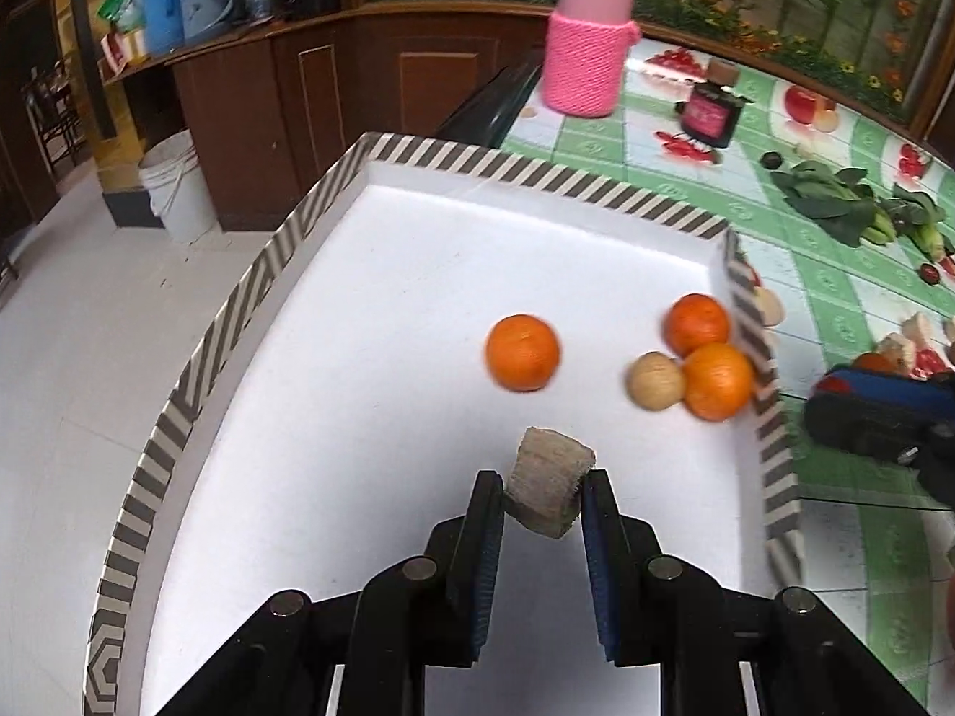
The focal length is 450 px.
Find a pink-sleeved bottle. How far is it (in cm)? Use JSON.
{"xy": [591, 33], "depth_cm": 30.3}
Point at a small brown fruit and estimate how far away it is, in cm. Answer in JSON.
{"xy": [656, 385], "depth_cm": 17.7}
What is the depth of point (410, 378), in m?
0.176
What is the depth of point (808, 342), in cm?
24.0
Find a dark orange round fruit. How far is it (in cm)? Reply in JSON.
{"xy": [696, 320], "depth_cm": 19.6}
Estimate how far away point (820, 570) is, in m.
0.156
